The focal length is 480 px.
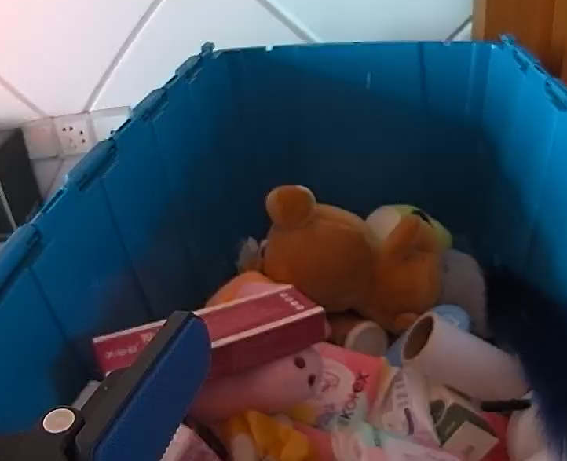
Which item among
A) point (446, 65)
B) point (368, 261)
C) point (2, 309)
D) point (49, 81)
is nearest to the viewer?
point (2, 309)

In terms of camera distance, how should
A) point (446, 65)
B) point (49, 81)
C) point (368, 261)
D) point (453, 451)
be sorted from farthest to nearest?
point (49, 81) → point (446, 65) → point (368, 261) → point (453, 451)

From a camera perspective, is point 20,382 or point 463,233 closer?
point 20,382

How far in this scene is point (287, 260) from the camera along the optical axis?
43.0 centimetres

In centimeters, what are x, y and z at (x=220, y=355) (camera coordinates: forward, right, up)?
(27.5, -3.9, -7.2)

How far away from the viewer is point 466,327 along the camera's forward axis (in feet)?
1.239

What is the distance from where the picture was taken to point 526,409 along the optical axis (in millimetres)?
293

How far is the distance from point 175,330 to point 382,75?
54.5cm

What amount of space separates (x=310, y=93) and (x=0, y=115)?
2.105 feet

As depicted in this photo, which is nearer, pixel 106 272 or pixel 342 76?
pixel 106 272

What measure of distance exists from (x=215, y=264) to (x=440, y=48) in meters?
0.382

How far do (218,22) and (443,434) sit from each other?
0.677 m

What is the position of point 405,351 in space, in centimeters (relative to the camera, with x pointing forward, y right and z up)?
(36.2, 9.1, -9.5)

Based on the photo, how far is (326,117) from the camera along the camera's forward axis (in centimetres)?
62.7

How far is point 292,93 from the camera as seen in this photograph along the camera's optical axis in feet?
2.024

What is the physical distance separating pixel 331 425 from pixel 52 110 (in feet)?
2.494

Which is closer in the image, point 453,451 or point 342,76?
point 453,451

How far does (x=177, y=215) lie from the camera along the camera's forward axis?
46.5 cm

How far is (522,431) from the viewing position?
284mm

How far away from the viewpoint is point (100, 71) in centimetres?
78.0

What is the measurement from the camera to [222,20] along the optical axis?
73.2 centimetres

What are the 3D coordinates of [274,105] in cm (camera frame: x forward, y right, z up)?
(62.9, -1.5, 16.3)

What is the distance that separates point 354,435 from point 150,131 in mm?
297
